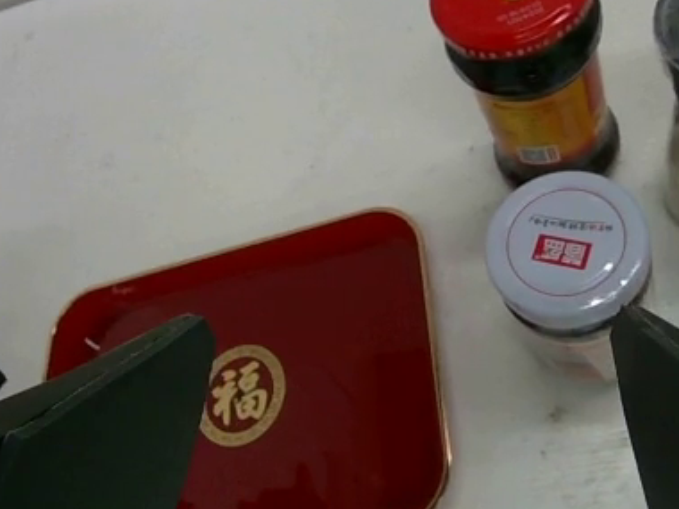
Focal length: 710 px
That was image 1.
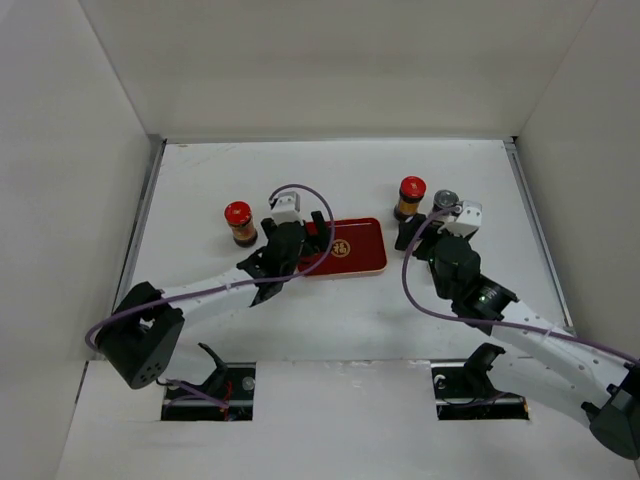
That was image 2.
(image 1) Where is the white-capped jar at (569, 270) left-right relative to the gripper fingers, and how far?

5.5 centimetres to the right

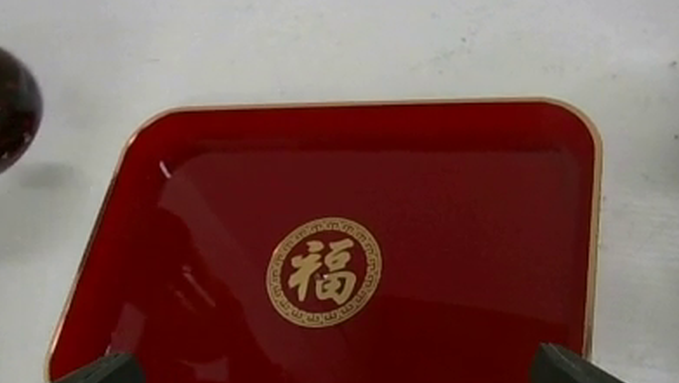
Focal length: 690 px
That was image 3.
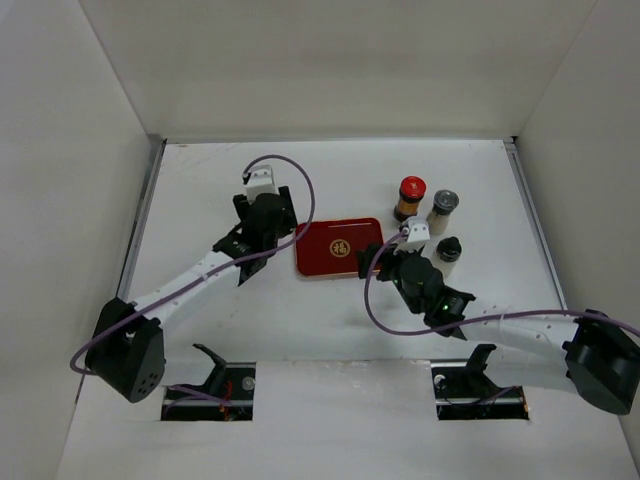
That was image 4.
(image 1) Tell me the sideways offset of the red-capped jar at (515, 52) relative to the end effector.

3.7 centimetres to the right

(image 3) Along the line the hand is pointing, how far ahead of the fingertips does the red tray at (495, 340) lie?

7.9 centimetres

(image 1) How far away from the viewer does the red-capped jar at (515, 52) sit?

26.6 centimetres

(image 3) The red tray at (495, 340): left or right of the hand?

Right

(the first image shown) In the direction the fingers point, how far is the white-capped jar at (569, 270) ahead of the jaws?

7.4 centimetres

